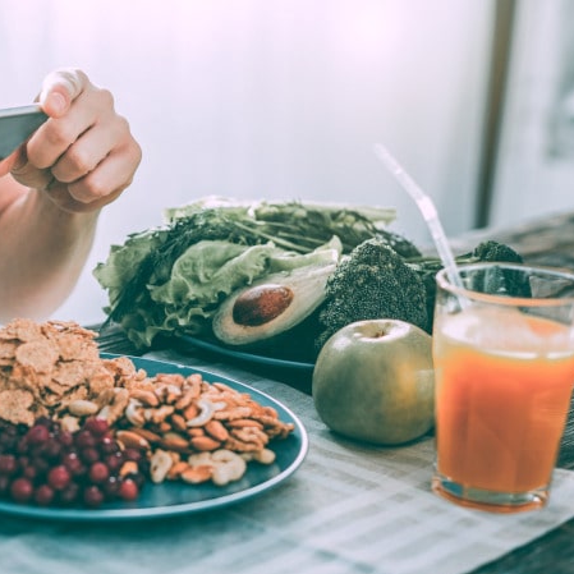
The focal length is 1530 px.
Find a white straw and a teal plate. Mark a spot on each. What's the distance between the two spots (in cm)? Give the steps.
White straw: pixel (425, 212), depth ≈ 93.0 cm
Teal plate: pixel (142, 508), depth ≈ 79.9 cm
Offset in the image plane ≈ 24.3 cm
Depth offset = 93.0 − 79.9 = 13.1 cm
Total distance = √(offset in the image plane² + depth offset²) = √(24.3² + 13.1²) = 27.6 cm
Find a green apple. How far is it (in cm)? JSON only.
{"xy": [376, 382], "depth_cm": 91.0}
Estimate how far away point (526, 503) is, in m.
0.836
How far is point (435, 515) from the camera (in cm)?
83.1
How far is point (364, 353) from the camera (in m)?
0.919
